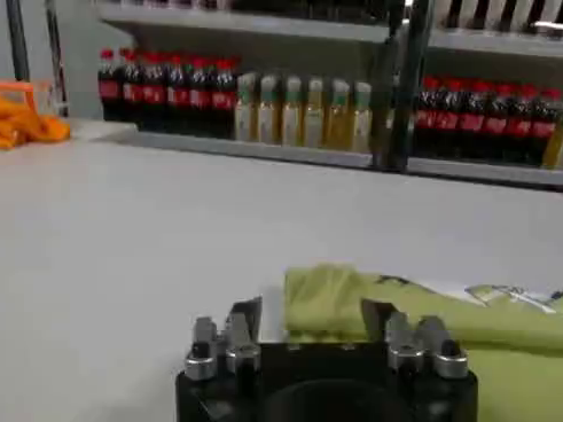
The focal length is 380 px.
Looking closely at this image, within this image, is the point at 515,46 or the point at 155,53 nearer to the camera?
the point at 515,46

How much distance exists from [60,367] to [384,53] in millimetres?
1145

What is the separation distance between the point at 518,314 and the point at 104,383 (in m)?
0.263

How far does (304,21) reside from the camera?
42.38 inches

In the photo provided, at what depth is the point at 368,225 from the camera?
0.436m

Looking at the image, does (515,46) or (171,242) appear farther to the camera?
(515,46)

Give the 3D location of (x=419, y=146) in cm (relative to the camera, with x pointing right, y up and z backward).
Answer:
(43.1, 20.2, -117.3)

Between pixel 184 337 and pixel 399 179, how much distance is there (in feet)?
1.664

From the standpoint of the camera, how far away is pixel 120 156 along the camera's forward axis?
646 mm

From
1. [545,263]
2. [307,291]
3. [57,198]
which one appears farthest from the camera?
[57,198]

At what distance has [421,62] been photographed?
1011 millimetres

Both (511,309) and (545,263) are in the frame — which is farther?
(545,263)

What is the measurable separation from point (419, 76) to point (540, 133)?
17.65 inches

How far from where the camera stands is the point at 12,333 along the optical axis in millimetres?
225

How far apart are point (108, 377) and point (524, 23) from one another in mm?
1326

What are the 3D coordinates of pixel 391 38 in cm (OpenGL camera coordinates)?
(31.0, 48.5, -105.8)

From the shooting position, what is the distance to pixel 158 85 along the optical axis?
1168 millimetres

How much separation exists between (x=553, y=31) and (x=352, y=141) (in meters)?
0.651

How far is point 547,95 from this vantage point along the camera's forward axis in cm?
110.6

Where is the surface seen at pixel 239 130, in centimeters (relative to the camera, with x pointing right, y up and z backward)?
(-13.2, 25.2, -119.0)

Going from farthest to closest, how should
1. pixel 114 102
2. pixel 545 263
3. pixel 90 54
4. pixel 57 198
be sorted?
pixel 90 54, pixel 114 102, pixel 57 198, pixel 545 263

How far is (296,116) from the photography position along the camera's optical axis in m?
1.166

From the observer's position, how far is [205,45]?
4.582 feet
